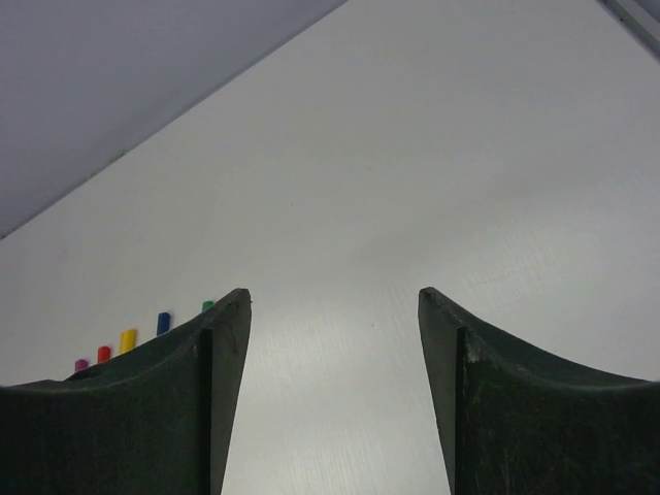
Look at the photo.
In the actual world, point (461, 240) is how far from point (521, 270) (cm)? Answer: About 5.3 centimetres
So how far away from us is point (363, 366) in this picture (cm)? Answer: About 33.8 centimetres
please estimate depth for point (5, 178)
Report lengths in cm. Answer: About 65.3 centimetres
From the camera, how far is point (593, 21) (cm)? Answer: About 35.0 centimetres
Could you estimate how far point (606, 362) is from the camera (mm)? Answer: About 264 millimetres
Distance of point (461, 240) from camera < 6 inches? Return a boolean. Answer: False
